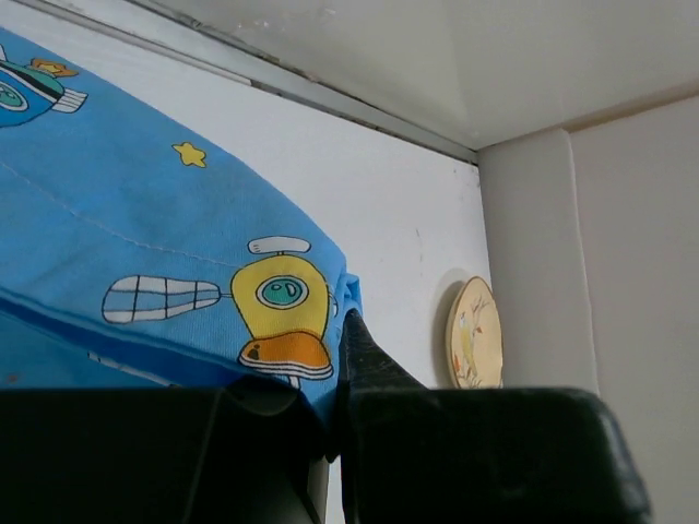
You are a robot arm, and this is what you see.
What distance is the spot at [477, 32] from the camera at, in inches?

Approximately 15.3 in.

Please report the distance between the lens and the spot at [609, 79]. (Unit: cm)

Approximately 54.6 cm.

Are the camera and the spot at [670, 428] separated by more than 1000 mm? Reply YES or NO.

NO.

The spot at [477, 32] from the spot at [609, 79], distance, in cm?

Approximately 27.0 cm.

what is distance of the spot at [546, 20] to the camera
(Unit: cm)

Approximately 38.3 cm.

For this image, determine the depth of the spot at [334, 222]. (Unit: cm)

Approximately 41.1 cm.

